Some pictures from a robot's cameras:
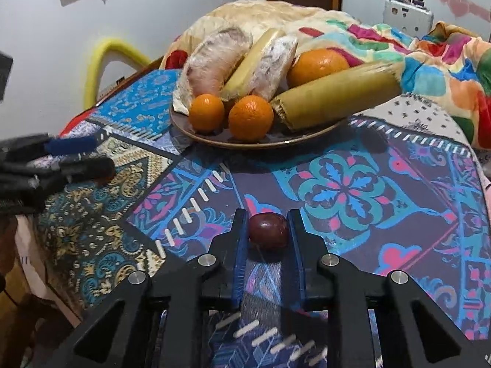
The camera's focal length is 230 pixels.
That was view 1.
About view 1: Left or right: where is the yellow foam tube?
Left
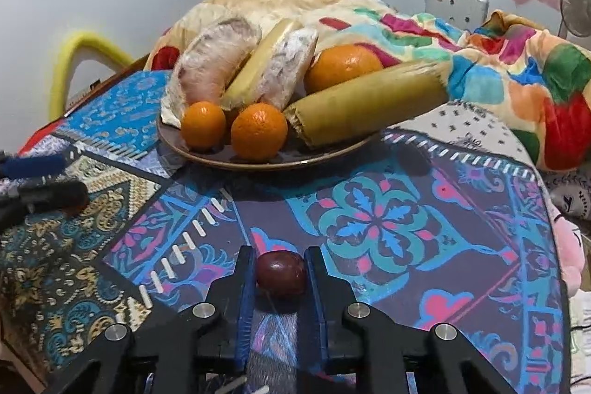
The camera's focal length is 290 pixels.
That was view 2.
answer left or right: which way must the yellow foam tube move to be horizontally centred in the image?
Right
